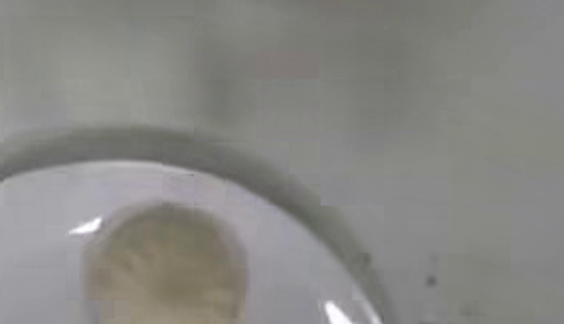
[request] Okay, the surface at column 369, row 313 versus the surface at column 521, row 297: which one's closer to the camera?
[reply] Should be the surface at column 369, row 313.
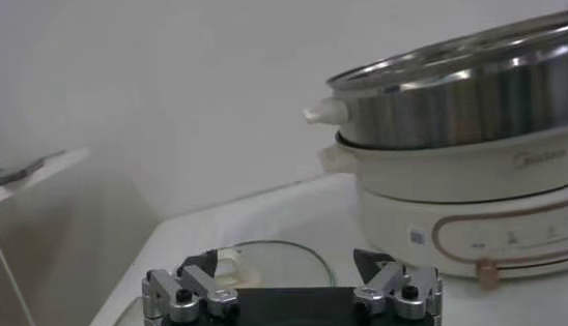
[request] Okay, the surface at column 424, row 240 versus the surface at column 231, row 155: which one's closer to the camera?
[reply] Should be the surface at column 424, row 240.
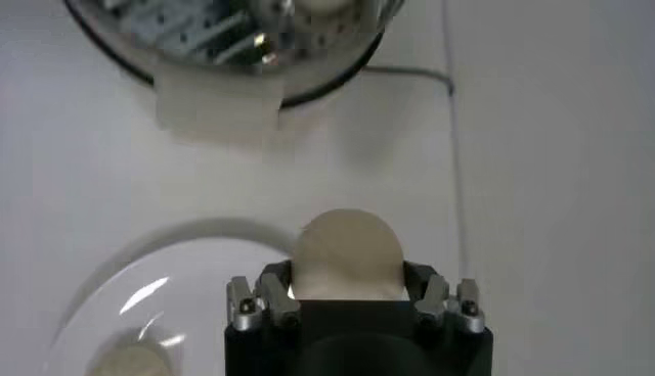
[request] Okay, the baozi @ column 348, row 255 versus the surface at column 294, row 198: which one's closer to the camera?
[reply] Should be the baozi @ column 348, row 255.
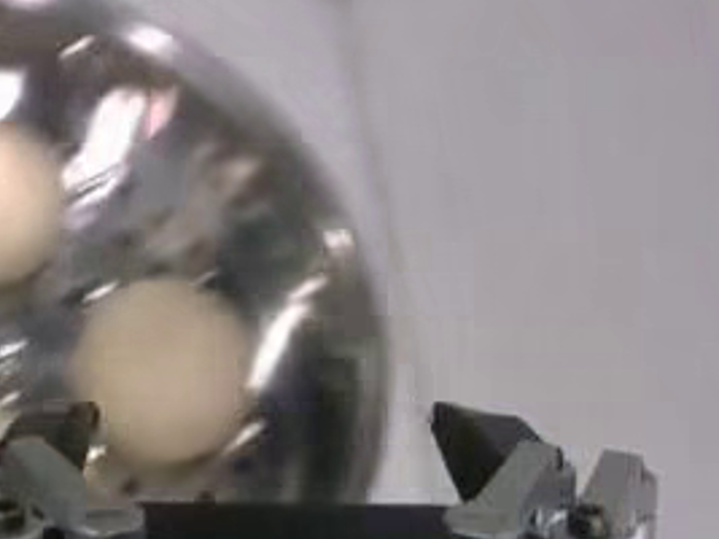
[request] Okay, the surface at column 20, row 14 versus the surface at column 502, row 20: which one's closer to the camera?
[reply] Should be the surface at column 20, row 14.
